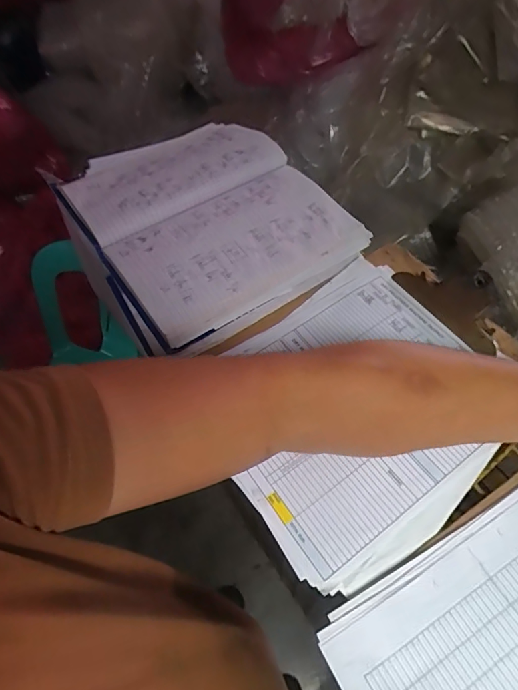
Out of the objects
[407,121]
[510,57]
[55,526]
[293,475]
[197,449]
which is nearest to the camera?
[55,526]

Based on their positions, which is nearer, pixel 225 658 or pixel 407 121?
pixel 225 658

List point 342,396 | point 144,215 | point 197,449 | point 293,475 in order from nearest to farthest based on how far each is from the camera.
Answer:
point 197,449 → point 342,396 → point 293,475 → point 144,215

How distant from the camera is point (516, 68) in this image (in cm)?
118.7

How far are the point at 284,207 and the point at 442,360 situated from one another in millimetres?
312

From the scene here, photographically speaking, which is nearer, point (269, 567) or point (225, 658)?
point (225, 658)

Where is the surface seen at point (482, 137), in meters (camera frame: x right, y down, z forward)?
(0.666, -0.617, 1.315)

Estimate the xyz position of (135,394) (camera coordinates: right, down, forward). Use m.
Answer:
(-0.071, 0.029, 0.255)

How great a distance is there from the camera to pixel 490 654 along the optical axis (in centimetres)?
31.8

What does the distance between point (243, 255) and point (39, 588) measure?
377mm

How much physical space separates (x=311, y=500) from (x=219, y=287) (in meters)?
0.239

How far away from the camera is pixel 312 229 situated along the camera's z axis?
0.532m

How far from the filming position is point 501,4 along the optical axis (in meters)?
1.126

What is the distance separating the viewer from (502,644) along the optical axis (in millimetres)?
321

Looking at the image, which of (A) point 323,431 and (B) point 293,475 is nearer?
(A) point 323,431

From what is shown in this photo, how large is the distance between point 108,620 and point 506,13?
4.994 feet

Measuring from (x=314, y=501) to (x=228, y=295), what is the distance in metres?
0.229

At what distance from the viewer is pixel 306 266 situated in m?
0.513

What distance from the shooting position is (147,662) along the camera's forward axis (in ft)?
0.808

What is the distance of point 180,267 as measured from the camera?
492mm

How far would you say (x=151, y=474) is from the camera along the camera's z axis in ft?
0.798

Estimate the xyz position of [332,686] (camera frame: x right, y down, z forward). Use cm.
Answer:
(20.8, 97.3, 125.9)

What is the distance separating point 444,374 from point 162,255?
13.28 inches
